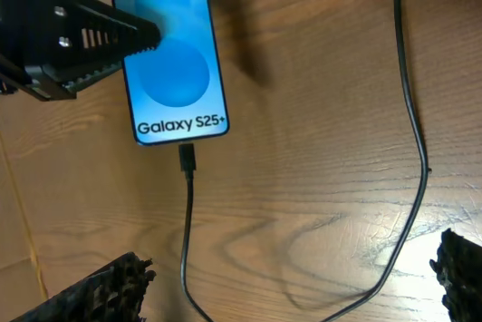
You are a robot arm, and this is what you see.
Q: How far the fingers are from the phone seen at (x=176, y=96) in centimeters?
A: approx. 18.0 cm
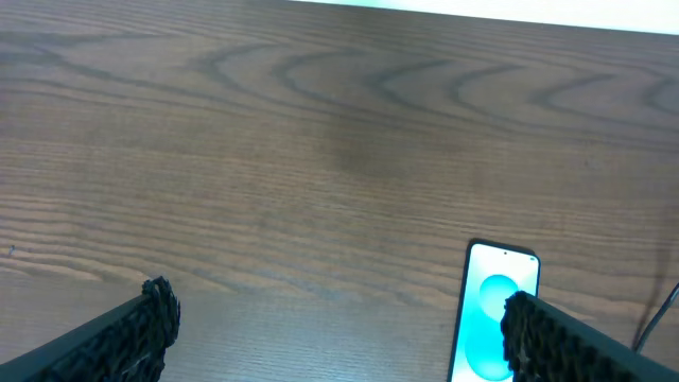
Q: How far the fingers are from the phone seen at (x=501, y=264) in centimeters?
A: approx. 31.1 cm
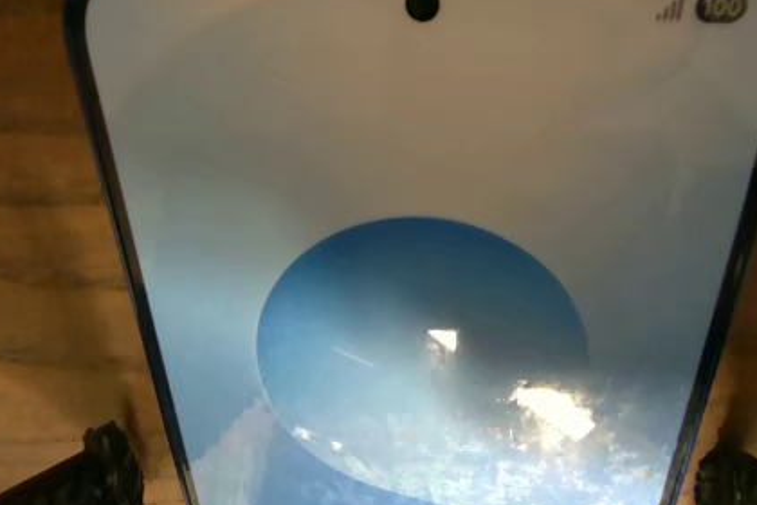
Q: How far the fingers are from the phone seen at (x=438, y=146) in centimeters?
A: approx. 5.5 cm
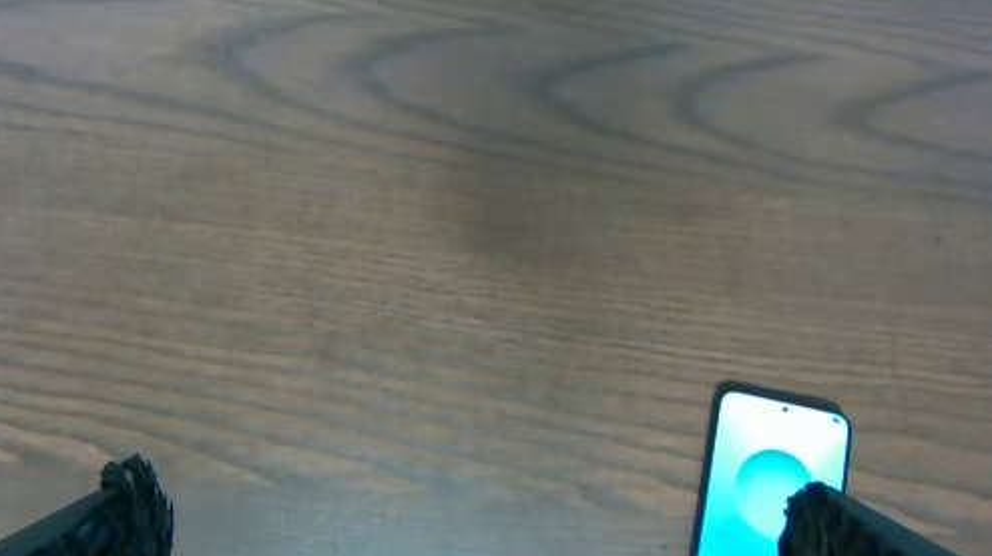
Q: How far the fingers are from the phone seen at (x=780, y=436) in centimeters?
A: approx. 31.0 cm
